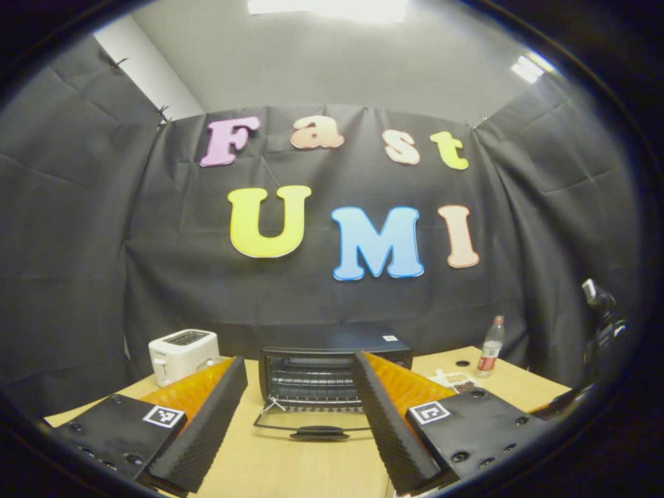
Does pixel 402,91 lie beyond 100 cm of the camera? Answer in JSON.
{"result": true}

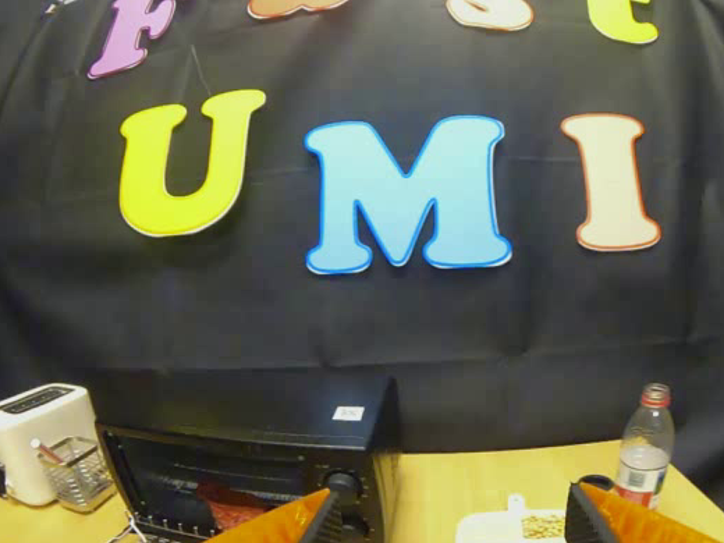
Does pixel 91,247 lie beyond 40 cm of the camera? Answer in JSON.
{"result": true}

